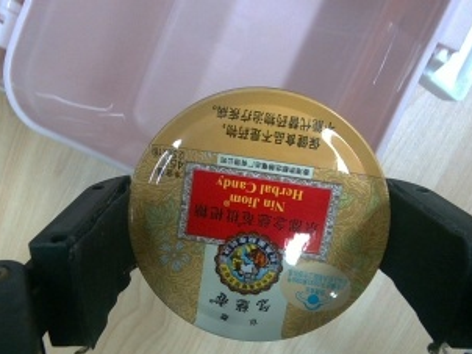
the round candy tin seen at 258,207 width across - 67 mm.
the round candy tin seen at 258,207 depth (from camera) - 86 mm.
